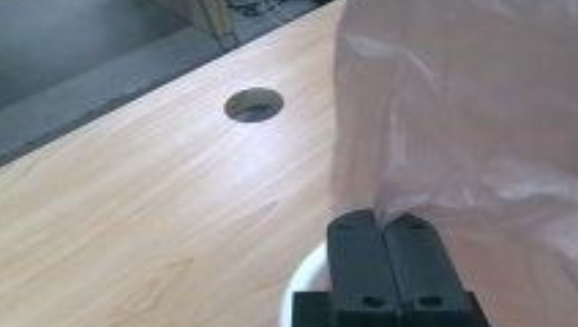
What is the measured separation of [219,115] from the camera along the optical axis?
499 millimetres

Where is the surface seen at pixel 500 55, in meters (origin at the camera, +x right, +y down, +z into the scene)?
(0.040, -0.020, 0.114)

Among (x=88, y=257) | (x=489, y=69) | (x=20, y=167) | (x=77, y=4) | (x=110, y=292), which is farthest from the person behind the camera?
(x=77, y=4)

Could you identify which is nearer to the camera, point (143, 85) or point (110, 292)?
point (110, 292)

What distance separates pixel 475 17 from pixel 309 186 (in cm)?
31.1

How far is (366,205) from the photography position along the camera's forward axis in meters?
0.128

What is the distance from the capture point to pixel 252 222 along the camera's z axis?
15.73 inches

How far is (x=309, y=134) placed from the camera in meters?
0.468

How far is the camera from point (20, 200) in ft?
1.445

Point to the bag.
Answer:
[565, 104]

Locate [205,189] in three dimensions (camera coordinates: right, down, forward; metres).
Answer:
(-0.059, 0.019, 0.429)

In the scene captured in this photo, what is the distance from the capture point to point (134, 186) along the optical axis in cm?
44.0

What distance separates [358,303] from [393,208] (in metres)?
0.044

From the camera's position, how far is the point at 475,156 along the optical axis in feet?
0.394

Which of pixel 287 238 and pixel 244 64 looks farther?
pixel 244 64

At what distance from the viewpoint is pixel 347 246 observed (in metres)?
0.100

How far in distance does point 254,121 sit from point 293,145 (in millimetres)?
48

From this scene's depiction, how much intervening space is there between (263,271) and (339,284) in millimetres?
284
